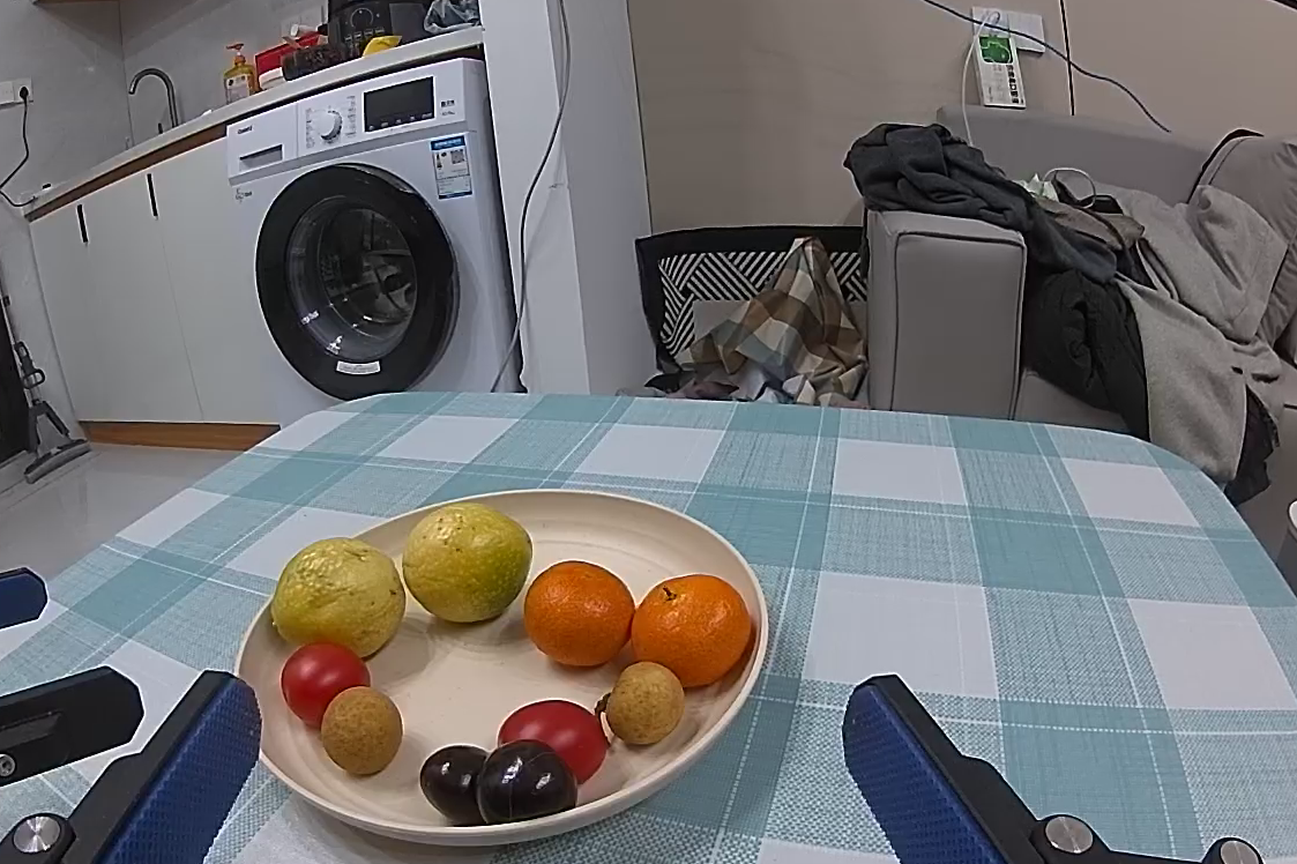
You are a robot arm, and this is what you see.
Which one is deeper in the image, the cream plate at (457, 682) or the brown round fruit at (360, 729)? cream plate
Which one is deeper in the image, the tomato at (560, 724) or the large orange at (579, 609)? large orange
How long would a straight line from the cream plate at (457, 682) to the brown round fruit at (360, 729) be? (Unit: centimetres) 5.5
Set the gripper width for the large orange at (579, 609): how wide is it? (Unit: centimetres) 3.8
